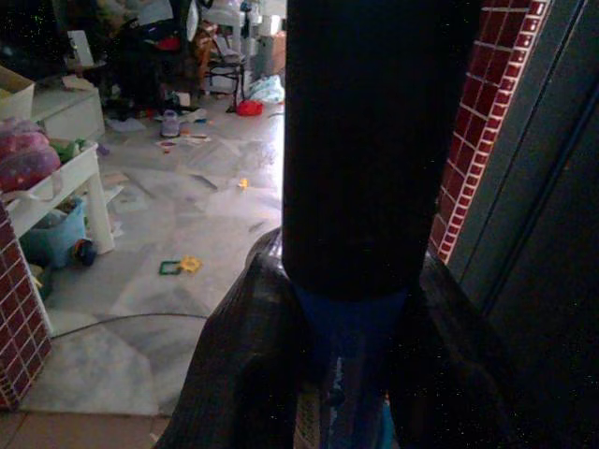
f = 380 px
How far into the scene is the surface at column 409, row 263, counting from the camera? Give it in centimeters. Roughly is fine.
6 centimeters
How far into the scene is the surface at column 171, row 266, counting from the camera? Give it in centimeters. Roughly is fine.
138 centimeters
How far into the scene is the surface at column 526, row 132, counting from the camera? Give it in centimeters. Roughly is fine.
59 centimeters
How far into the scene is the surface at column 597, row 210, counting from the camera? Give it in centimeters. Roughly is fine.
59 centimeters
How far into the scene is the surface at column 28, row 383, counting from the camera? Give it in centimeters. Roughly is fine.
92 centimeters
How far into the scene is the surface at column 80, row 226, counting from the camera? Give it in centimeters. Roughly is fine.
134 centimeters
